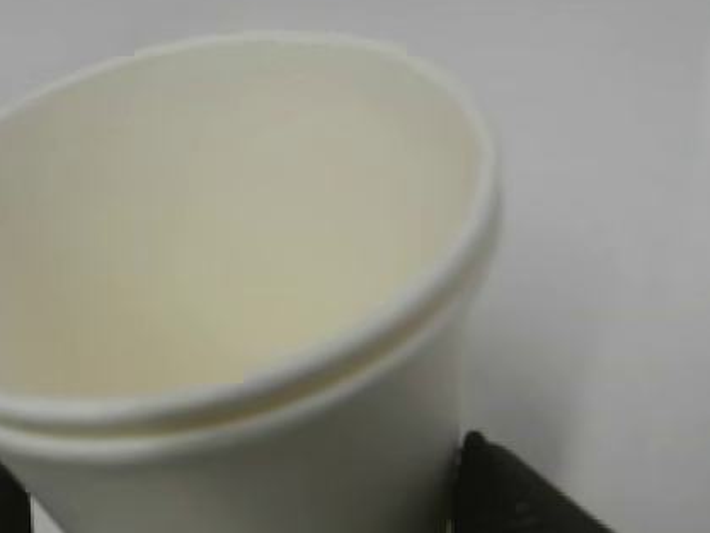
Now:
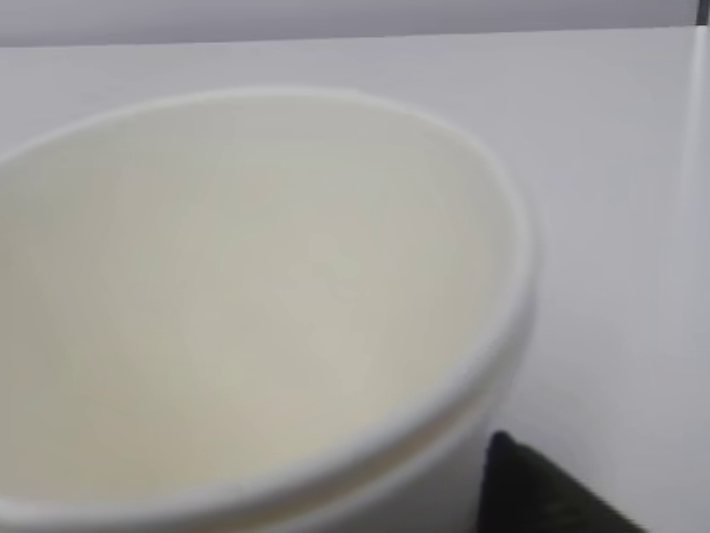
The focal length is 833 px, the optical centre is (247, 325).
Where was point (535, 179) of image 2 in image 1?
[566, 86]
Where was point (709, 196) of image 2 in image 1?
out of view
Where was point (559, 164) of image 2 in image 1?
[589, 71]
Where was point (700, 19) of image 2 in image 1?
out of view
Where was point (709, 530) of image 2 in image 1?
out of view
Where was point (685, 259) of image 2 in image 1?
[707, 154]
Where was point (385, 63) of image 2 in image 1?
out of view
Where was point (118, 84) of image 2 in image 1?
[158, 7]
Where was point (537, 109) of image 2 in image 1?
[568, 22]
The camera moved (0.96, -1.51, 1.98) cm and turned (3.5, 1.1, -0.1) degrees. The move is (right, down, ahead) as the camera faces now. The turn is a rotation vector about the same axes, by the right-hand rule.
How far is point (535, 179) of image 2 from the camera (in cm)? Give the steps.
Same point in image 1: (566, 86)
Lens distortion: small
With the camera's turn undone = (566, 86) rotated by (-3.5, -1.1, 0.1) degrees = (543, 142)
Shift in y = 142 - 179 = -37 px
Pixels from centre = 142 - 325 = -183 px
Depth = (focal length * move down - pixels from centre * move ahead) / shift = (833 * (-1.51) - (-183) * 1.98) / (-37) = (-1257.83 - (-362.34)) / (-37) = -895.49 / (-37) = 24.2 cm
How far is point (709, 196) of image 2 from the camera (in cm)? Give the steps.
Same point in image 1: out of view, so can't triangulate
Estimated depth ≈ 22.5 cm
